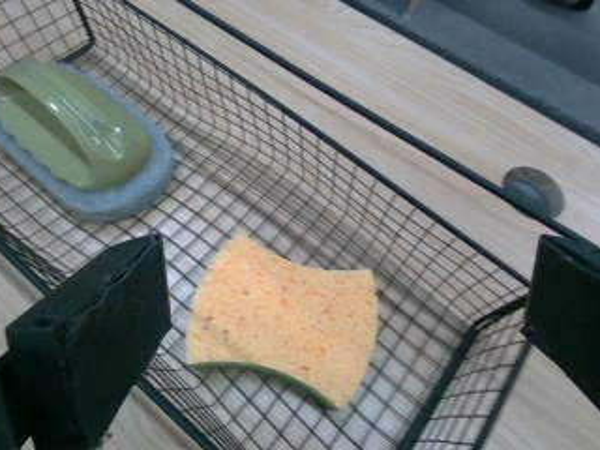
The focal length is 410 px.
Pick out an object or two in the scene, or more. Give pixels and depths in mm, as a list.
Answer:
- small grey round disc (535, 190): 311 mm

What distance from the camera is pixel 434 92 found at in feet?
1.152

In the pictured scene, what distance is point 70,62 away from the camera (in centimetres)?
32.9

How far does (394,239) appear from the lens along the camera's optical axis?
0.278 metres

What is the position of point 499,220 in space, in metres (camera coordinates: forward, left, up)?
(0.294, -0.147, 0.003)

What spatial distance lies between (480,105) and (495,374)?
0.737 feet

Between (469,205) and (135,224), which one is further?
(469,205)

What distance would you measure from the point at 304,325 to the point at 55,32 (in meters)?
0.324

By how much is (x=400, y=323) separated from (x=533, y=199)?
0.497 ft

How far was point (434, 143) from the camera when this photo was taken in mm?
324

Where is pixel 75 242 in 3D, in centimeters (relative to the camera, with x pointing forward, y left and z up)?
(26.1, 14.2, -1.1)

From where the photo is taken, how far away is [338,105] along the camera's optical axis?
1.099 ft

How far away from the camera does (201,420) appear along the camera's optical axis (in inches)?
8.60

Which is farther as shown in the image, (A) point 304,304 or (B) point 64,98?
(B) point 64,98

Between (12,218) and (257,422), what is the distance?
0.202 meters

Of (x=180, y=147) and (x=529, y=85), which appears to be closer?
(x=180, y=147)

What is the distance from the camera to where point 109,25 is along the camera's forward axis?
0.349 meters

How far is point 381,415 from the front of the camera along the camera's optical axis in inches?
8.89
